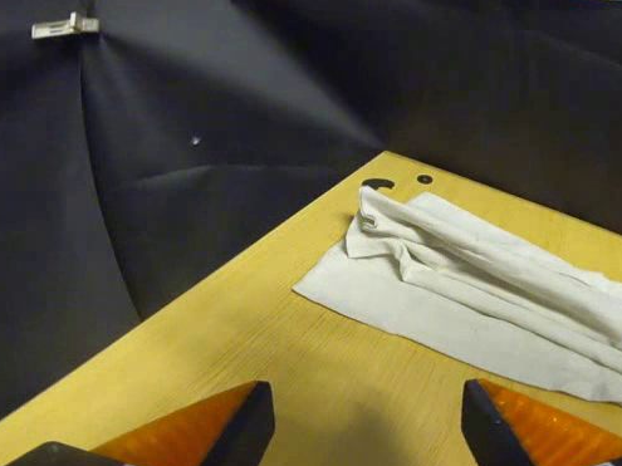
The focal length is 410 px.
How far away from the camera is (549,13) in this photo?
30.6 cm

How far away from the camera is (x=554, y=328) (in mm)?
316

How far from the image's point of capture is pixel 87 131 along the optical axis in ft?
1.803

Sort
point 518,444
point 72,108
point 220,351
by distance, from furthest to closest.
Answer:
point 72,108 → point 220,351 → point 518,444

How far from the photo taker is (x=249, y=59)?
548mm

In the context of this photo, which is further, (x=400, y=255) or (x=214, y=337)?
(x=400, y=255)

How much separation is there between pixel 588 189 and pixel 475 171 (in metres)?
0.164

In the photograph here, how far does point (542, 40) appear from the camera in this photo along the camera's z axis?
334 millimetres

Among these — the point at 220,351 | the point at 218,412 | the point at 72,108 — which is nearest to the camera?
the point at 218,412

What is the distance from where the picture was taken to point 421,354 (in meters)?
0.299

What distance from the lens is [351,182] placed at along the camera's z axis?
0.529m

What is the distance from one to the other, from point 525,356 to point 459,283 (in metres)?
0.105

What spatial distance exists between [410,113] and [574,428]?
50.1 cm

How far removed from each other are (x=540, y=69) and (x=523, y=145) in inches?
4.71

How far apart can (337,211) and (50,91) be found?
47.6 cm

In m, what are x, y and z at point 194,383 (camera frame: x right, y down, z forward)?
(-0.086, 0.122, 0.262)

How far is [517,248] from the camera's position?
0.422m

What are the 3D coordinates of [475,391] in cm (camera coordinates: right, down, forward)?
(6.0, 7.0, 13.3)

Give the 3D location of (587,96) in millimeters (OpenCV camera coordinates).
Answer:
(302, -170, 343)

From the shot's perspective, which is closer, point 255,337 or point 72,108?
point 255,337

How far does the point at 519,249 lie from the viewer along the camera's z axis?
420 millimetres

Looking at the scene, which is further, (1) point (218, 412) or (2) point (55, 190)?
(2) point (55, 190)

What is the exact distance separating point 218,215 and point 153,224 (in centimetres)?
11.7
